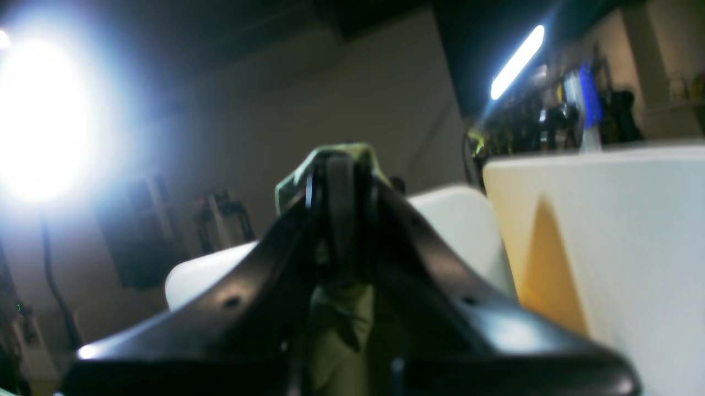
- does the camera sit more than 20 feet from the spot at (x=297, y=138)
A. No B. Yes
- A
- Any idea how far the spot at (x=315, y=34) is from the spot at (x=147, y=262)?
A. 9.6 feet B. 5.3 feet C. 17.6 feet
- A
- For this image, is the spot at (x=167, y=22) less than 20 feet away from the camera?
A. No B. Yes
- B
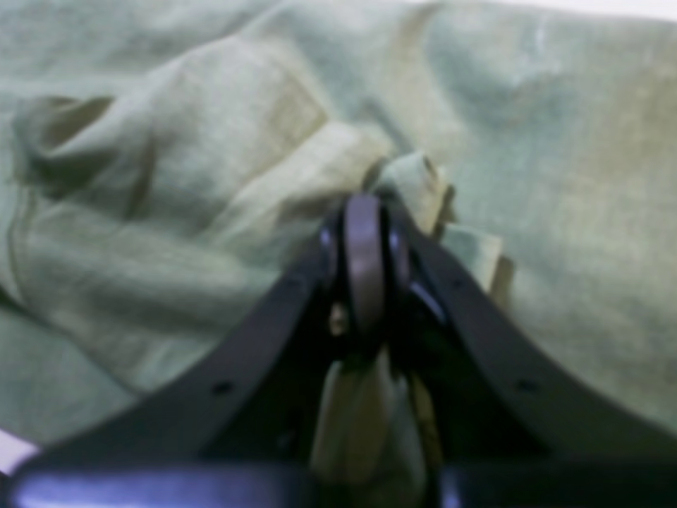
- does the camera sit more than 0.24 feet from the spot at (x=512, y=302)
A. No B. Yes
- B
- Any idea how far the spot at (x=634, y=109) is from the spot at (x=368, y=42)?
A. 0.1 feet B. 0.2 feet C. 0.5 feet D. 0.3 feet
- D
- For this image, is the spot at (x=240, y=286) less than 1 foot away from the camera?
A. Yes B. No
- A
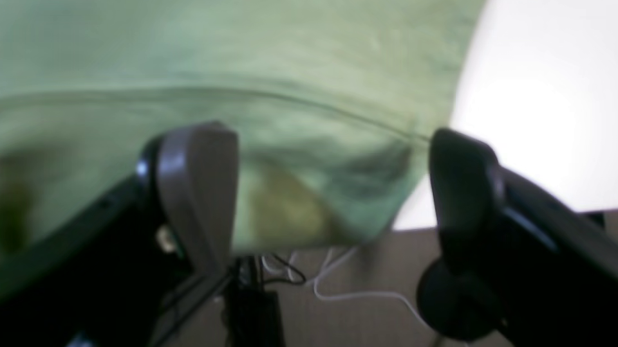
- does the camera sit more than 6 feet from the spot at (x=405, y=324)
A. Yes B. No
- B
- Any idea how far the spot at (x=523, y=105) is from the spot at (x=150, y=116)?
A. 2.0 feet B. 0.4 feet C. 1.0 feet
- B
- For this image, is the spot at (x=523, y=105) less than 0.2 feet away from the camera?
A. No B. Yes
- A
